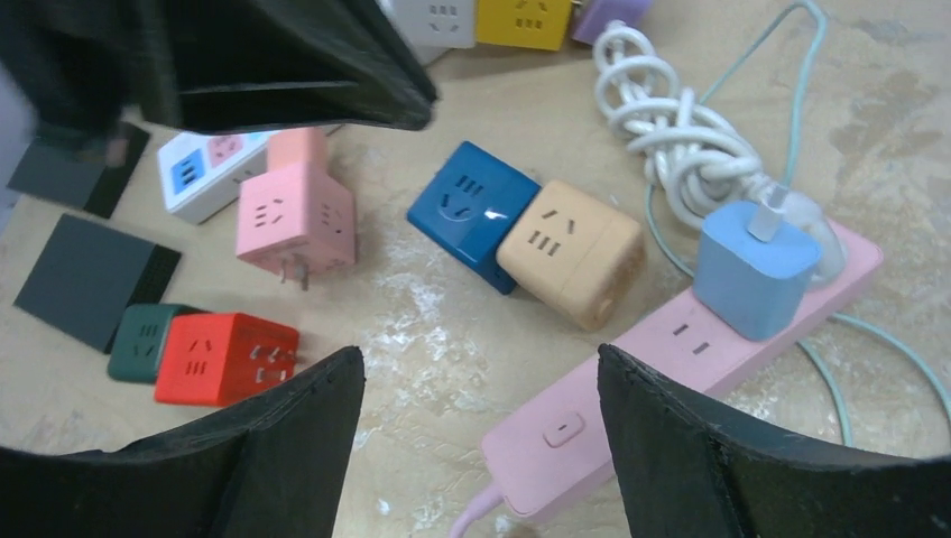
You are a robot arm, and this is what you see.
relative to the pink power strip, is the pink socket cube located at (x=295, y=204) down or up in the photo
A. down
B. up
B
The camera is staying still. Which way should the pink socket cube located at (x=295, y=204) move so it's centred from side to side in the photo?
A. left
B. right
B
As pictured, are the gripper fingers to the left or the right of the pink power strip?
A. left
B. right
A
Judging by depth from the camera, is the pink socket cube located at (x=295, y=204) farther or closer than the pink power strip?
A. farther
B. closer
A
